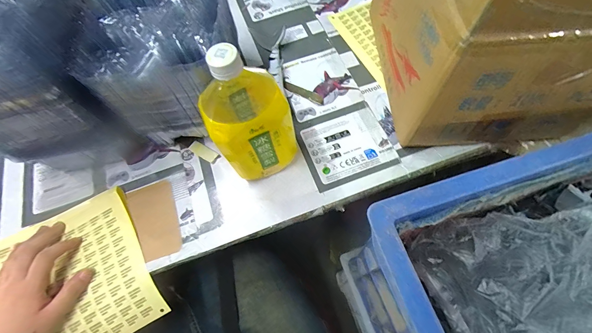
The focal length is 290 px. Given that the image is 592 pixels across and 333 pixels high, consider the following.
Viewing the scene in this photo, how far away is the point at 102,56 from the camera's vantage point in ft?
1.206

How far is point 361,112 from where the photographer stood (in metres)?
0.460

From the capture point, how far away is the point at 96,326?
36.8 centimetres

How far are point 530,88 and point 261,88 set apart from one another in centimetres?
30.2

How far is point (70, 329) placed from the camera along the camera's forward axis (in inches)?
14.13

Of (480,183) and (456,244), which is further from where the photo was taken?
(456,244)

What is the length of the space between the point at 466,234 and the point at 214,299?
0.409 m

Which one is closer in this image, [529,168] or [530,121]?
[529,168]

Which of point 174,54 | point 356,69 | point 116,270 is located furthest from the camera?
point 356,69

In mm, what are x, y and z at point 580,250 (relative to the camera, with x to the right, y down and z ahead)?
(356, 106, 358)

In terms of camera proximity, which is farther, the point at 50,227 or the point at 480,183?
the point at 50,227

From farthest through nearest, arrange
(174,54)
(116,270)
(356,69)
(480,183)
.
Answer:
(356,69), (116,270), (174,54), (480,183)

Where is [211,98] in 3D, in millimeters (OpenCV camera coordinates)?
(-95, -76, 320)

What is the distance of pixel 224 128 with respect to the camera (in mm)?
289

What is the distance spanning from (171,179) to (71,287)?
0.177m

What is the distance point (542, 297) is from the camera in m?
0.340

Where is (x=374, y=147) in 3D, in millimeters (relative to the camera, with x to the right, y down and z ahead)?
(118, -29, 434)

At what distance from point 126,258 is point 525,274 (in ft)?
1.691

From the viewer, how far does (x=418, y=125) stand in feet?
1.193

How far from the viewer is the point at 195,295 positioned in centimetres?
49.7

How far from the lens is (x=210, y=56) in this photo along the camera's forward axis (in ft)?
0.828

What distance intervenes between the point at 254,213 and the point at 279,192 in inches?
1.78

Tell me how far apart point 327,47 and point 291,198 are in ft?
0.961
